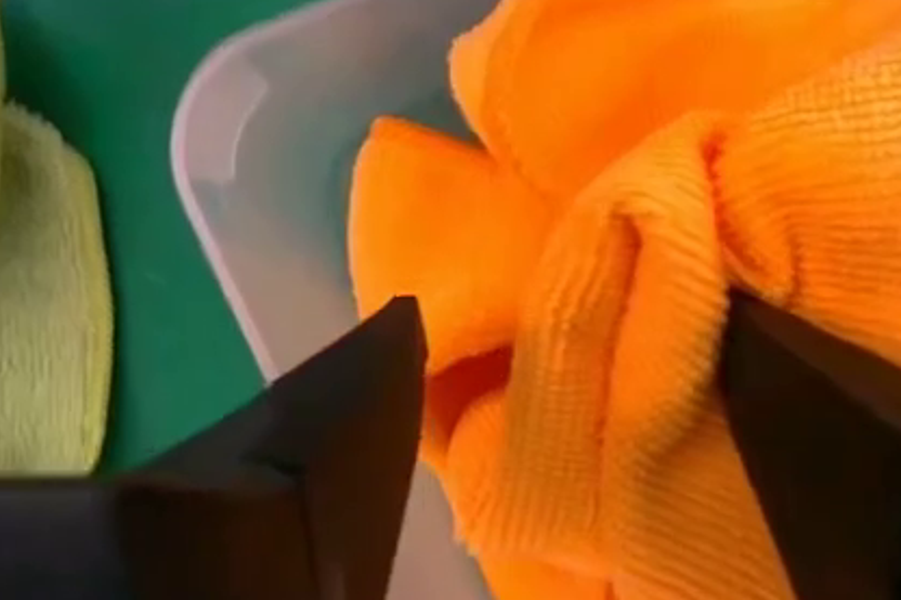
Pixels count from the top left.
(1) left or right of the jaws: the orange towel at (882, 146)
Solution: Right
